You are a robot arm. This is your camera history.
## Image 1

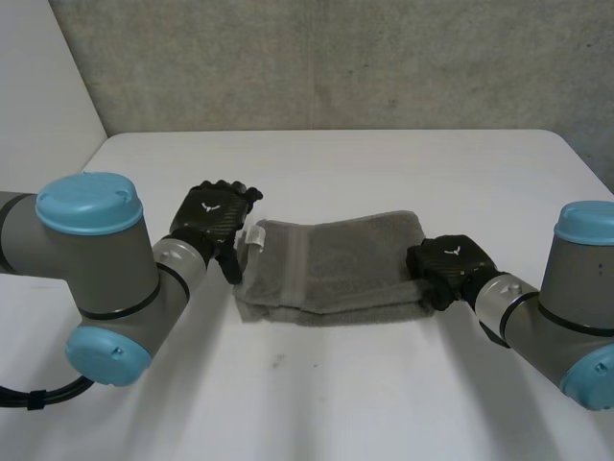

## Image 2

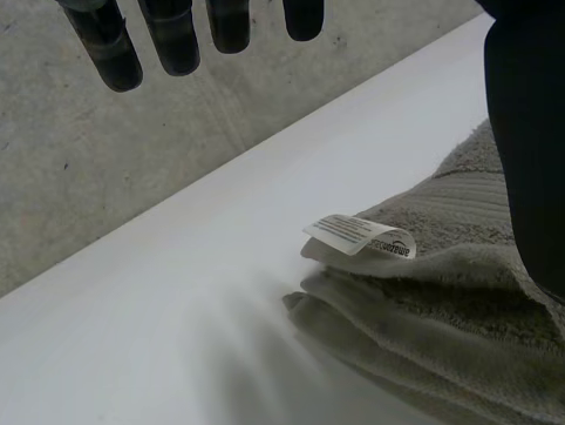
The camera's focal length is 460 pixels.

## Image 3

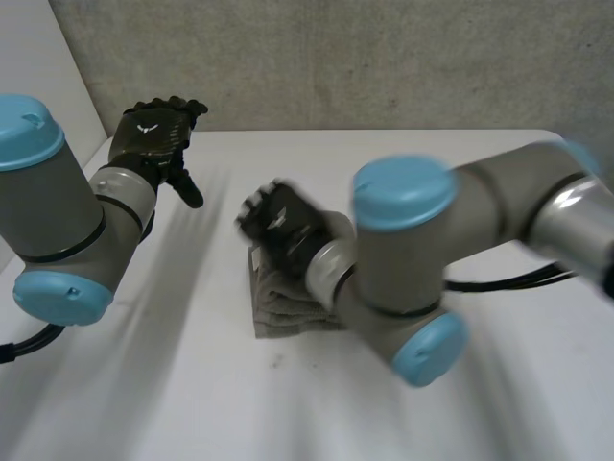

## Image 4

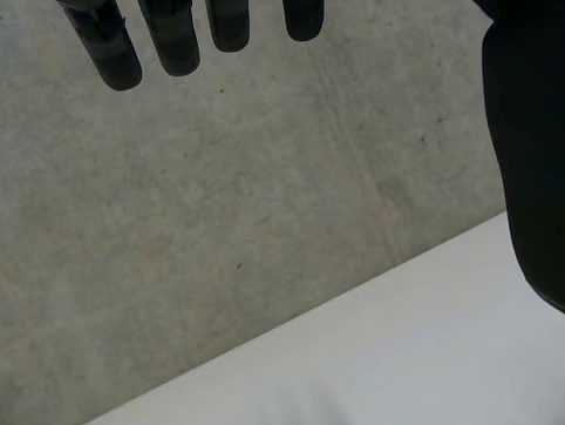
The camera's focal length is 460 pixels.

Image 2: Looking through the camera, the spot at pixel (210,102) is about 0.640 metres away.
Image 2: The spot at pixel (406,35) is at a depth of 0.733 metres.
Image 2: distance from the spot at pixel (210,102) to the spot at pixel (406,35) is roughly 0.343 metres
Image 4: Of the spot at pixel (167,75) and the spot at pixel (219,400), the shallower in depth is the spot at pixel (219,400).
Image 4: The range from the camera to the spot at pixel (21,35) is 0.563 metres.
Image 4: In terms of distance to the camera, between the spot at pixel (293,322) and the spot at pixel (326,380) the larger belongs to the spot at pixel (293,322).
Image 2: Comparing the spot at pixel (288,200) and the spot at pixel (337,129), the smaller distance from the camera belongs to the spot at pixel (288,200).
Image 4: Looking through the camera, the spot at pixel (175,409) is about 0.533 metres away.
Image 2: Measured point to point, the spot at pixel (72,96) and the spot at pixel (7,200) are 0.145 metres apart.
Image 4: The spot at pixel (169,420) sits 0.511 metres from the camera.
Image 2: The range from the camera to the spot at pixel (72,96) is 0.575 metres.
